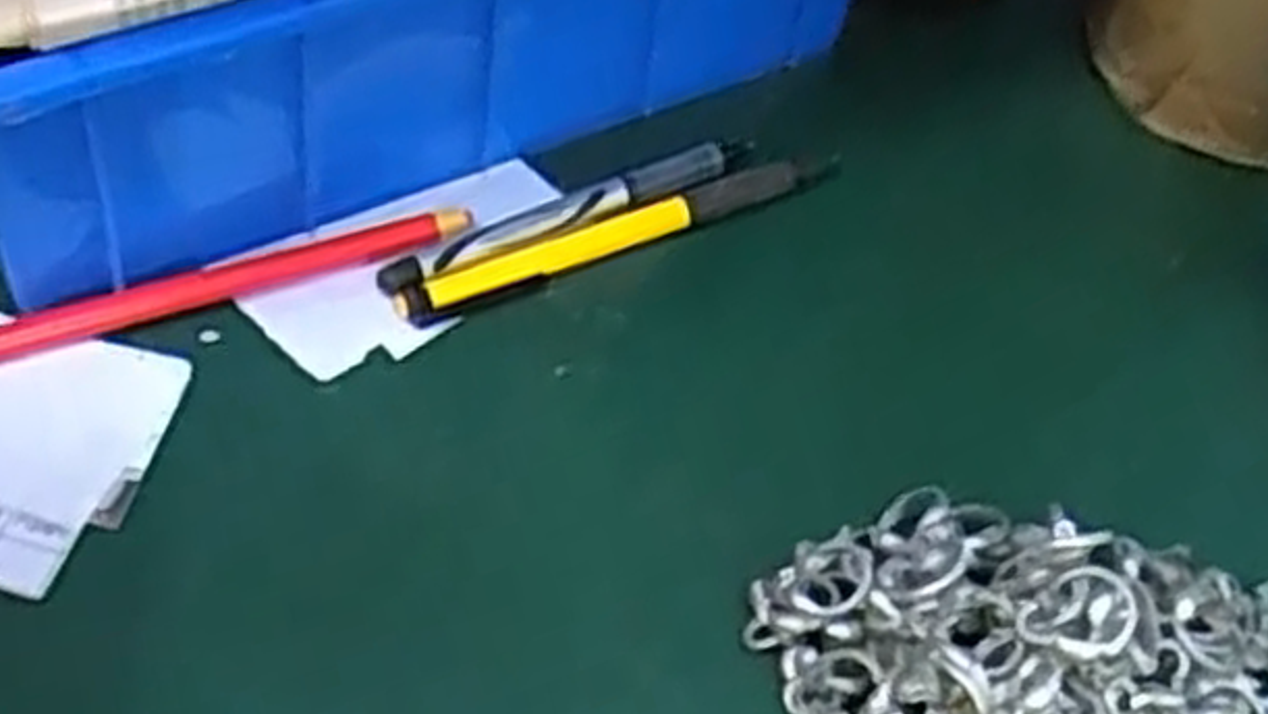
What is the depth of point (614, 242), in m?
0.426
